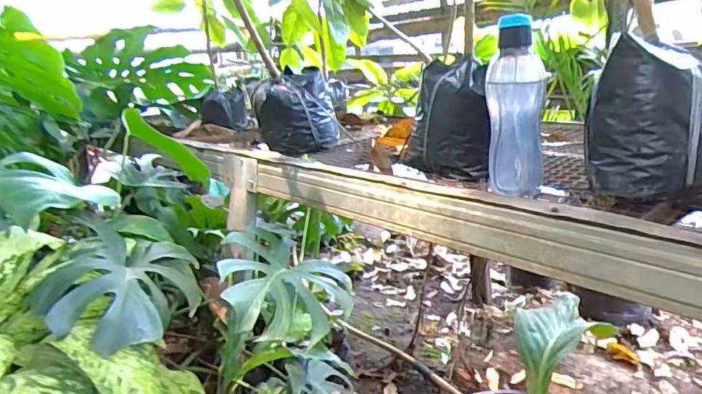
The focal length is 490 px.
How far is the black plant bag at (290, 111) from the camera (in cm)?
117.4
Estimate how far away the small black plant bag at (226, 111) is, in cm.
168.3
